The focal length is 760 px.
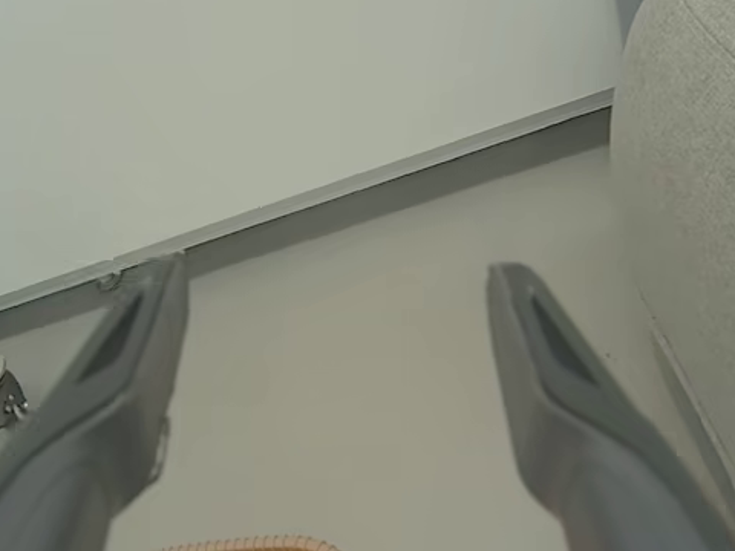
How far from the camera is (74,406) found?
8.1 cm

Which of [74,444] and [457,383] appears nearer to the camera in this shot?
[74,444]

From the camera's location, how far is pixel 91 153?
2.445ft

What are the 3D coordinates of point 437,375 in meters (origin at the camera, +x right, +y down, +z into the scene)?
(0.061, 0.088, 0.686)

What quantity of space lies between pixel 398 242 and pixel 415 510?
30.5 cm

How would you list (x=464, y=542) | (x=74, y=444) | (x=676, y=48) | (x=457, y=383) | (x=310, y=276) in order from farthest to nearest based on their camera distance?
(x=310, y=276) > (x=457, y=383) > (x=464, y=542) > (x=676, y=48) > (x=74, y=444)

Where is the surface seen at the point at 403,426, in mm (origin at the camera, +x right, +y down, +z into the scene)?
(30, 129, 662)

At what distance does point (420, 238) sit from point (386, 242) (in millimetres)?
38

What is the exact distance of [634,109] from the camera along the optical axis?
416 mm

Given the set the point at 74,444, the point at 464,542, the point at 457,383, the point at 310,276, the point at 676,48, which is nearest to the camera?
the point at 74,444

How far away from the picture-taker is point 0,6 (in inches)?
24.87

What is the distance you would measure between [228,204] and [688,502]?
0.76 metres

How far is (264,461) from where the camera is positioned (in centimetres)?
68.5

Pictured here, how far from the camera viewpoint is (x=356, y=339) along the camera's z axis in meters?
0.75

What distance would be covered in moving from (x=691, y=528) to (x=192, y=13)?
66.3 cm

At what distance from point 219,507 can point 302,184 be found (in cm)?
33.1

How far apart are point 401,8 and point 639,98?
0.32 meters

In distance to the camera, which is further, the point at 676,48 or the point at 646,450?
the point at 676,48

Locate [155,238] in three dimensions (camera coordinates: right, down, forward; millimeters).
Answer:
(-237, -42, 826)

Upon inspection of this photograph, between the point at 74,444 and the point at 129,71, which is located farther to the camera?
the point at 129,71

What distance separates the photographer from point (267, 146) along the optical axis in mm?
758

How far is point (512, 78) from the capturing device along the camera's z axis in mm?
732

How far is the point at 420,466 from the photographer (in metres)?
0.63
